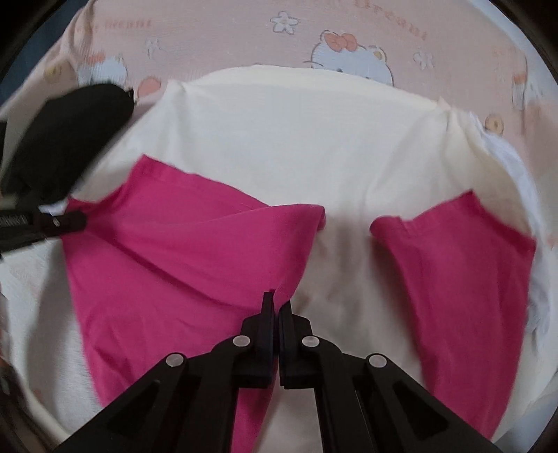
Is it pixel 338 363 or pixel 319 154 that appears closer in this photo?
pixel 338 363

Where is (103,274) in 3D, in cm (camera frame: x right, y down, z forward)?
(-15.0, 2.9, 13.6)

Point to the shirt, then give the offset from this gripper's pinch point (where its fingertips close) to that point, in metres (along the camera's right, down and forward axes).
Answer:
(279, 139), offset (0.000, -0.155, 0.105)

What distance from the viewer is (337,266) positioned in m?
0.157

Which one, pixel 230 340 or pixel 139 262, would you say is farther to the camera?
pixel 139 262

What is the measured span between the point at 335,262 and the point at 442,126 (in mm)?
375

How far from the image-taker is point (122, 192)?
0.174 meters

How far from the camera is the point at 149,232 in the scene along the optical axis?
6.03 inches

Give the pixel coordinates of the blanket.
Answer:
[227,42]

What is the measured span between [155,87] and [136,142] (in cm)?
28.0

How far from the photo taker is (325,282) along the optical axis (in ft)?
0.493

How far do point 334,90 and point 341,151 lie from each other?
0.636 feet

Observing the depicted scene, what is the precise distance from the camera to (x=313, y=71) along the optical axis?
328mm

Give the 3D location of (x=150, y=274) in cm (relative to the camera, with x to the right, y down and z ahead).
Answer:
(-9.9, 2.7, 14.2)

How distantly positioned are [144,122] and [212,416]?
37.6cm

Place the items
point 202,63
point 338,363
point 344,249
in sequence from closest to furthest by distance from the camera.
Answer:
1. point 338,363
2. point 344,249
3. point 202,63

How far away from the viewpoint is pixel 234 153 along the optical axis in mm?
219

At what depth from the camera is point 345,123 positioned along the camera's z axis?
0.266 m

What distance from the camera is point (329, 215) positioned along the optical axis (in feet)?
0.597
